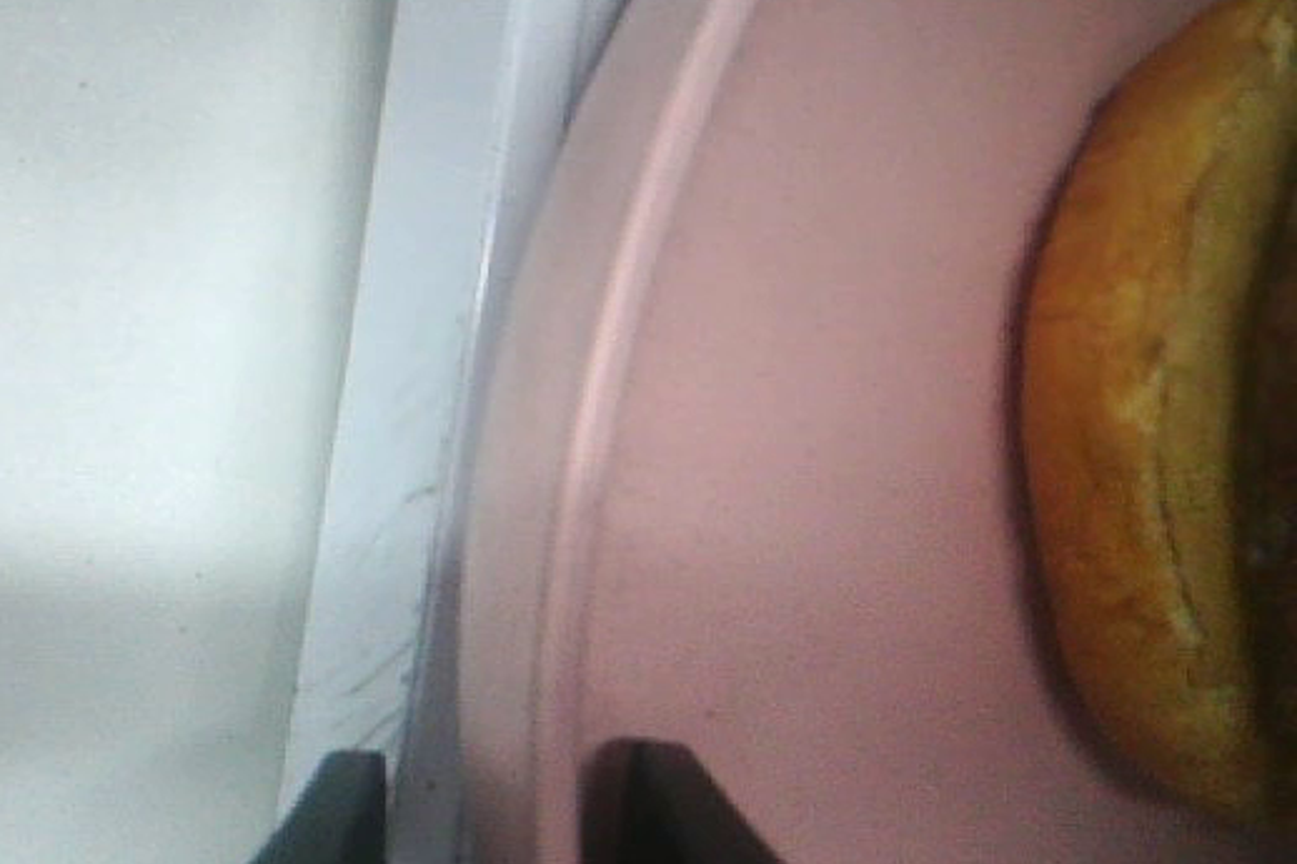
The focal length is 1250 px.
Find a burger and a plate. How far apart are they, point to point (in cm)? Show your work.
Burger: pixel (1170, 414), depth ≈ 12.7 cm
Plate: pixel (820, 464), depth ≈ 13.4 cm
Gap in the image plane ≈ 3.4 cm
Depth gap = 13.4 − 12.7 = 0.7 cm
Total distance = √(gap in the image plane² + depth gap²) = √(3.4² + 0.7²) = 3.5 cm
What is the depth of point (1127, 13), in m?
0.147
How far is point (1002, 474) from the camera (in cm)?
14.9
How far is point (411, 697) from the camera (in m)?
0.123
